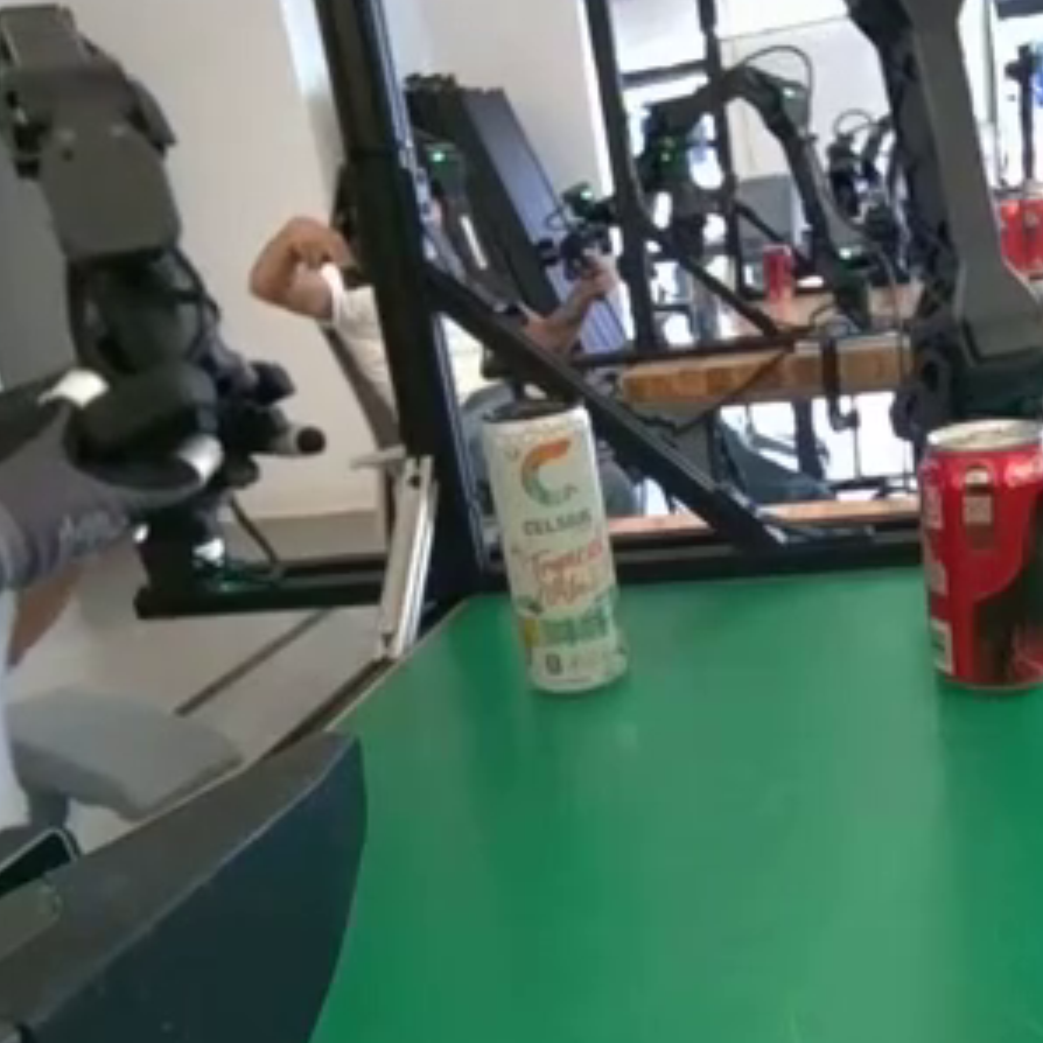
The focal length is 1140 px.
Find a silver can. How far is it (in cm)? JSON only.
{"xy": [544, 481], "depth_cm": 58.8}
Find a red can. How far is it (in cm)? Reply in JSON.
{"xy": [988, 463], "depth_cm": 51.9}
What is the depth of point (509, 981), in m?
0.385
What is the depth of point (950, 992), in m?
0.349
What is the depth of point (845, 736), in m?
0.528
